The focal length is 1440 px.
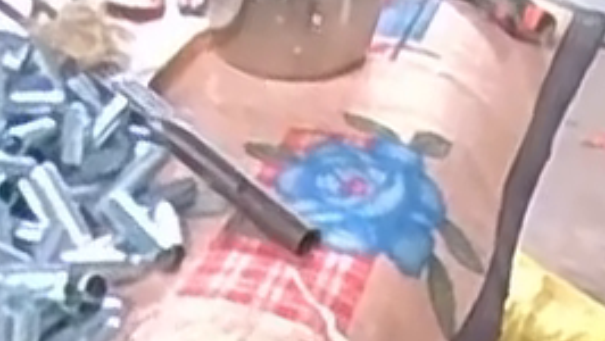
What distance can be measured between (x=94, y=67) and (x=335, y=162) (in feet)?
0.421

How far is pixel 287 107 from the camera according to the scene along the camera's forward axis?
795mm

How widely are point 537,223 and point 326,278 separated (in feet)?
4.195

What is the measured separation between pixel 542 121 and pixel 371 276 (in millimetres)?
344

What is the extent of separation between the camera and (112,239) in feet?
2.063

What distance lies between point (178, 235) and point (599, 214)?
132.8cm

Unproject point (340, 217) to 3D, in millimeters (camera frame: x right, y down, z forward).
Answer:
(18, 22, 682)

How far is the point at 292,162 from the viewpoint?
72.4cm

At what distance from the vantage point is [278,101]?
0.805 metres

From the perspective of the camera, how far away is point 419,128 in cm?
77.4

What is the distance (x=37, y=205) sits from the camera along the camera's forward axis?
63.7 cm

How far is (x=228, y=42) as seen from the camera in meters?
0.830

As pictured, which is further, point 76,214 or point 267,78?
point 267,78

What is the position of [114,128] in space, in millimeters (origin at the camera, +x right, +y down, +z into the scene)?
(-90, -21, 707)

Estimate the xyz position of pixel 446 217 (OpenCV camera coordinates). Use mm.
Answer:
(73, 24, 734)

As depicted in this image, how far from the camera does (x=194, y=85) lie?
80.4 cm

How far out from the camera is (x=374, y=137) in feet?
2.488

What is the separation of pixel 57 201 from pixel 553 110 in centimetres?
44.1

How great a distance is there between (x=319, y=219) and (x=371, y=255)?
0.117ft

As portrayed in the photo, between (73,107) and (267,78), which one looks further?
(267,78)
